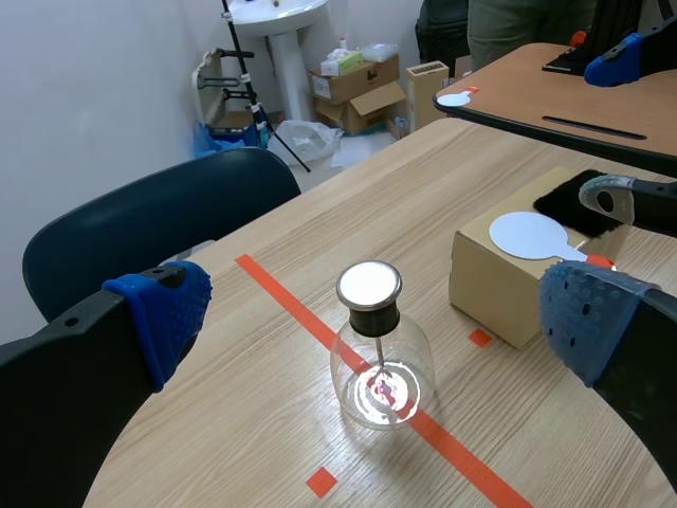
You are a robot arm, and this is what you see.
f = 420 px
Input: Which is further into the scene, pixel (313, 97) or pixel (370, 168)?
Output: pixel (313, 97)
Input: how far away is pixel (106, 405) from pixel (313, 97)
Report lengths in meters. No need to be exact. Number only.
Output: 2.6
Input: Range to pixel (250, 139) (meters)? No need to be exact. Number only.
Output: 2.1
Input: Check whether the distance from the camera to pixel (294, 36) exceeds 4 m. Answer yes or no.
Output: no
